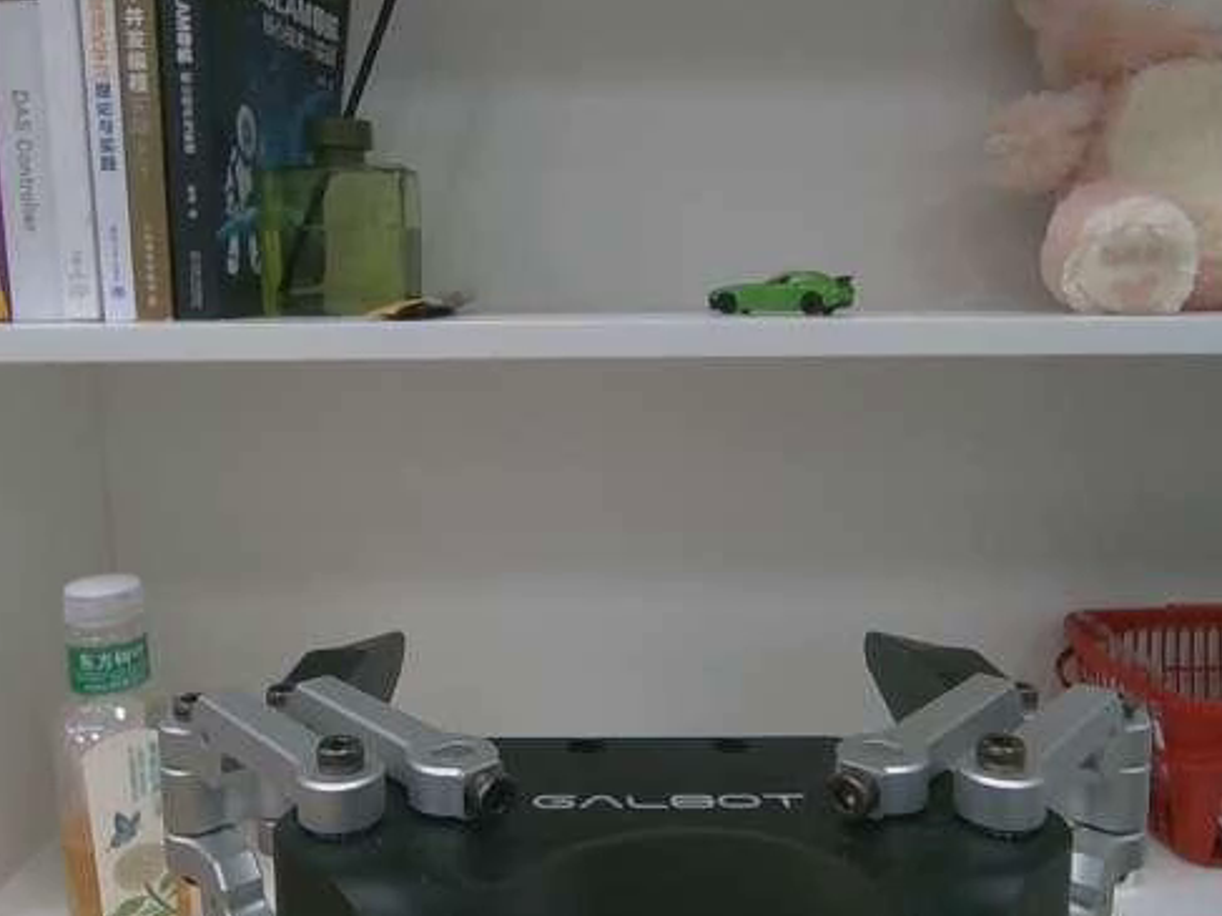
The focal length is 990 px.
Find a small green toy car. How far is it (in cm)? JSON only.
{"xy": [801, 292], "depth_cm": 54.1}
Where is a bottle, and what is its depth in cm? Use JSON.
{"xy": [126, 902], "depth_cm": 53.4}
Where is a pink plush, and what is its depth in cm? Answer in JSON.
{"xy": [1175, 21], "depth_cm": 58.6}
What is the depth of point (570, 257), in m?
0.714
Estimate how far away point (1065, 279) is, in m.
0.537
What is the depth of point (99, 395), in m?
0.724
